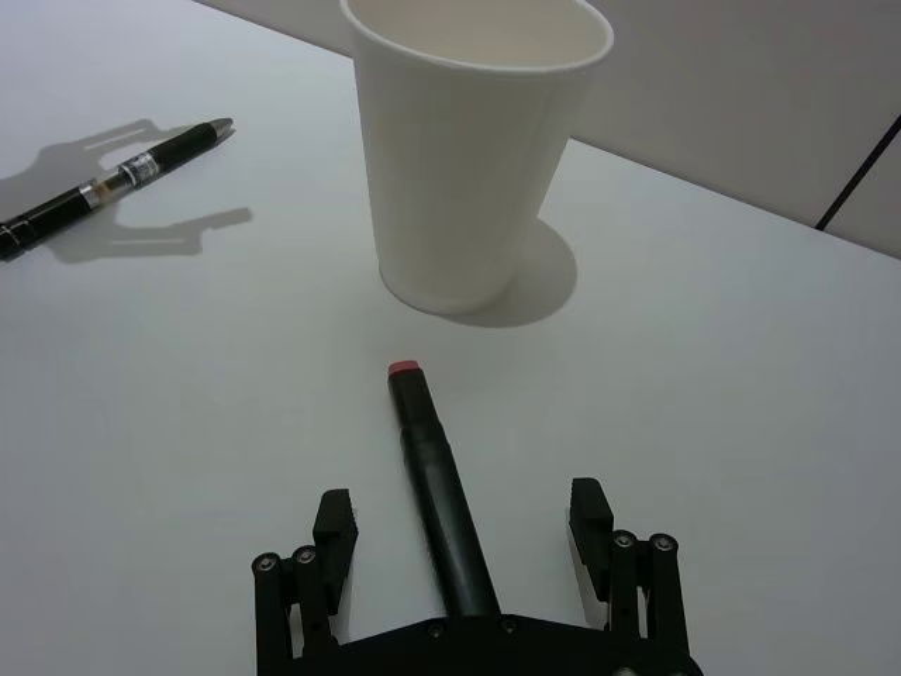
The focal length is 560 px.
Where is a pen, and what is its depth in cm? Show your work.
Location: (430, 449)
Endpoints: (414, 498), (461, 483)
Size in the image = sqrt((461 - 414)**2 + (498 - 483)**2) = 49 px
Actual size ~ 1.7 cm
Depth = focal length * actual size / size in the image = 560 * 1.7 / 49 = 19.4 cm
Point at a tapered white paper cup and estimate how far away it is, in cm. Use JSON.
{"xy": [470, 157], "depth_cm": 18.7}
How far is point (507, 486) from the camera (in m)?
0.210
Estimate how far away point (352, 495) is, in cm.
19.8
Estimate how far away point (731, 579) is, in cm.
19.7
